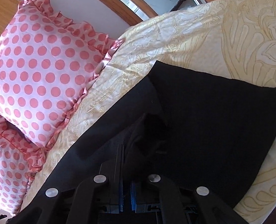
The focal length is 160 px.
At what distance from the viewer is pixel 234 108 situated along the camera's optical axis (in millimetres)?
110

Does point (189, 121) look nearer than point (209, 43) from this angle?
Yes

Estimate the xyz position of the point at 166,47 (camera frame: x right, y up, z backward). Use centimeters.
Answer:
(4.6, 10.2, -23.1)

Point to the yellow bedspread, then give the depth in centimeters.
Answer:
(240, 41), 13.1 centimeters

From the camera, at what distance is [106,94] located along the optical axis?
308mm

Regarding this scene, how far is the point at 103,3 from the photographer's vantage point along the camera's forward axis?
0.549 meters

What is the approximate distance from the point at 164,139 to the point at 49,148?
1.390 ft

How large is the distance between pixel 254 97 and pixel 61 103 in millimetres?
441

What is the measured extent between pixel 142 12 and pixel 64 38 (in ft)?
7.587

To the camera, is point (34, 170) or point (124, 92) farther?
point (34, 170)

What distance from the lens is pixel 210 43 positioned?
165mm

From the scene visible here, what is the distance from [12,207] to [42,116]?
0.509 meters

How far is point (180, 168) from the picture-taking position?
0.119 metres

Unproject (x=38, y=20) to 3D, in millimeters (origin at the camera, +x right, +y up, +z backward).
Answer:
(-303, 282, -344)

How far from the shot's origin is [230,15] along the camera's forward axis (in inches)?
6.17

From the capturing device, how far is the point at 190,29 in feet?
0.686

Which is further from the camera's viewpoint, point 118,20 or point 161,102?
point 118,20

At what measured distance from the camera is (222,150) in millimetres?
102
